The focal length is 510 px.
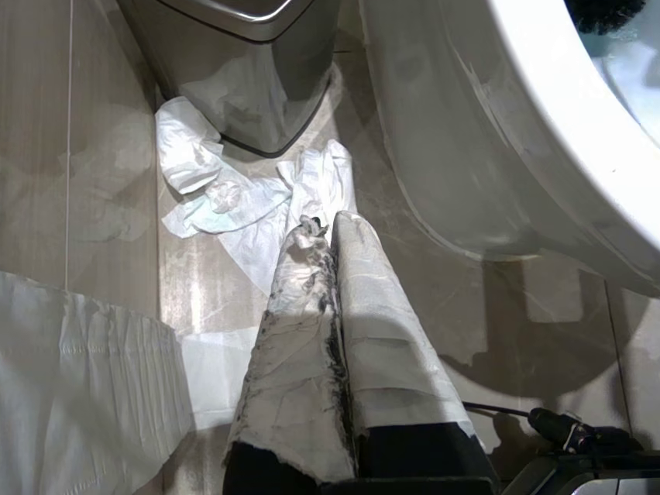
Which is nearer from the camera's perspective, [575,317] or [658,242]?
[658,242]

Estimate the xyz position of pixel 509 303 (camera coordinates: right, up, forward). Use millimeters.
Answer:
(236, -75, 697)

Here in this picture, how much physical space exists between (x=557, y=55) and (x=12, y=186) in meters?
0.34

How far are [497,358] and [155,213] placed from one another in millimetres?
484

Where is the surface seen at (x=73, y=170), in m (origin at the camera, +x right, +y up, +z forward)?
(-0.230, 0.069, 0.425)

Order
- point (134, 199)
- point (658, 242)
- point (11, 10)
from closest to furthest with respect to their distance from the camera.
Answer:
1. point (658, 242)
2. point (11, 10)
3. point (134, 199)

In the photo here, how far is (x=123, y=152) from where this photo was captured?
54.3 centimetres

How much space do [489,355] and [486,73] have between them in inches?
19.41

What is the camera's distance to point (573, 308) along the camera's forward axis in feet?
2.31

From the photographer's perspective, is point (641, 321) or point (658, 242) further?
point (641, 321)

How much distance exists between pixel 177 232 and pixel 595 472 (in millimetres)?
488

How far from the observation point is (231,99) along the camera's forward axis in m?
0.56

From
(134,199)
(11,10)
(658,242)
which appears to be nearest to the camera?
(658,242)

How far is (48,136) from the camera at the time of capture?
0.38 meters

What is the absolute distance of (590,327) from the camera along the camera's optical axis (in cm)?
69.8

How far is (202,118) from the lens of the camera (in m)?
0.58

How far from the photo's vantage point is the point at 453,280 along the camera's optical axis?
698 millimetres

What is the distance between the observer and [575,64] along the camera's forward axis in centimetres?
24.2

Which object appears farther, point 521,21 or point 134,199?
point 134,199

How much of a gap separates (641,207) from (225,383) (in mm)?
491

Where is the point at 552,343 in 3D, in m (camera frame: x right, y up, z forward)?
(0.290, -0.127, 0.688)

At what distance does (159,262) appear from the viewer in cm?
60.3

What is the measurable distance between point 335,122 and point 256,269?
0.840 feet
